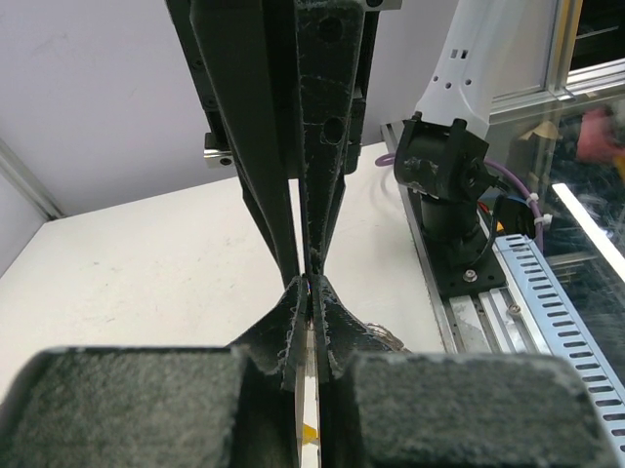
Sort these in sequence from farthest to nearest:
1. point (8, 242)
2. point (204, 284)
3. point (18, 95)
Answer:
point (8, 242) → point (18, 95) → point (204, 284)

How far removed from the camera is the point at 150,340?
47.0 cm

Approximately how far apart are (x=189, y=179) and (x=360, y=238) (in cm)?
42.8

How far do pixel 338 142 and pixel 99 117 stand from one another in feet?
2.295

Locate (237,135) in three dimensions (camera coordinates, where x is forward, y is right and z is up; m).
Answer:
(0.136, -0.027, 0.037)

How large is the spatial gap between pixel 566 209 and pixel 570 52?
0.321 metres

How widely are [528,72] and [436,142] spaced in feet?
1.330

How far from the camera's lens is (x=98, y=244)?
665mm

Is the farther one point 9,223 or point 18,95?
point 9,223

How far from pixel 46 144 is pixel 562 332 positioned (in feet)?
2.868

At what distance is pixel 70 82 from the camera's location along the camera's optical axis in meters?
0.644

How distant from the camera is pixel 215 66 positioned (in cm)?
12.3

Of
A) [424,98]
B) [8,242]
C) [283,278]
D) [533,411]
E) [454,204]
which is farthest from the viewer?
[8,242]

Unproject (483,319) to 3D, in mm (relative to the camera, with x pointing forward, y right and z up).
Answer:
(379, 170, -81)

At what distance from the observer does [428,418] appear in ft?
0.101

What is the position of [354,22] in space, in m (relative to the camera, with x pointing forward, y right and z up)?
(0.117, 0.013, 0.066)

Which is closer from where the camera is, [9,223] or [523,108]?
[523,108]

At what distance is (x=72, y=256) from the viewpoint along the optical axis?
65.5 centimetres

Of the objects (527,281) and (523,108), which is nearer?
(527,281)

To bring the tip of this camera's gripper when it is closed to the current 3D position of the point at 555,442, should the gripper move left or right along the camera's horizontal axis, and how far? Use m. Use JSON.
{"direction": "right", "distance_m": 0.019}

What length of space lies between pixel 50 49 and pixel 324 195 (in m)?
0.691

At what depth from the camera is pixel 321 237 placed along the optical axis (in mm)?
150

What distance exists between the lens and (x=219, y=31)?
11.6cm

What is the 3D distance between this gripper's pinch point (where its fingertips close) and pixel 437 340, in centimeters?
26.8

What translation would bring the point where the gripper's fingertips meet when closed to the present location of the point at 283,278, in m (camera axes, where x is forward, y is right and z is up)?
(0.005, -0.012, 0.002)

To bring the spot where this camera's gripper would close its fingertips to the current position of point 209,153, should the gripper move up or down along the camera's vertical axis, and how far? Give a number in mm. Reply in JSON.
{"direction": "up", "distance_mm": 61}

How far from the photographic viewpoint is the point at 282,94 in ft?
0.433
